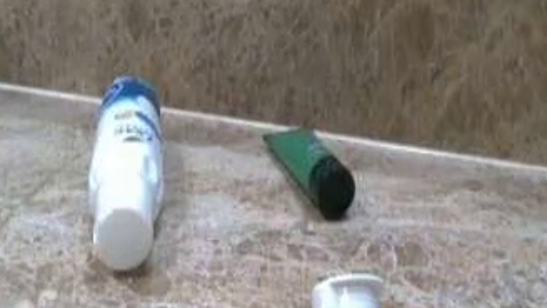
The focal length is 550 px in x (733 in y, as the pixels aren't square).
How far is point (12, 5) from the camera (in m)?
0.434
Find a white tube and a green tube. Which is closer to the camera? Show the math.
White tube: at (129, 165), depth ≈ 27.8 cm
Green tube: at (314, 167), depth ≈ 32.9 cm
Comparison: 27.8 < 32.9
Closer: white tube
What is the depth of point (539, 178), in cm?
39.6
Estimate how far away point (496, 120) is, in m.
0.408
